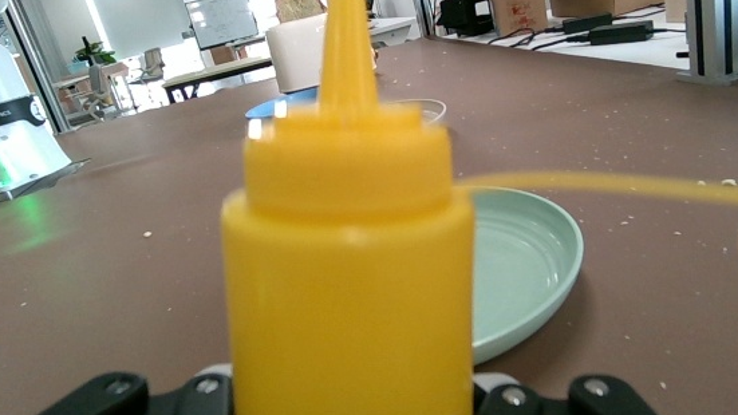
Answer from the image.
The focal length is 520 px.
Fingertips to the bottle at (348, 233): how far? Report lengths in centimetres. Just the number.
9.2
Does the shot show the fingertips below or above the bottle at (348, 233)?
below
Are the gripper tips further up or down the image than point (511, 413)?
up
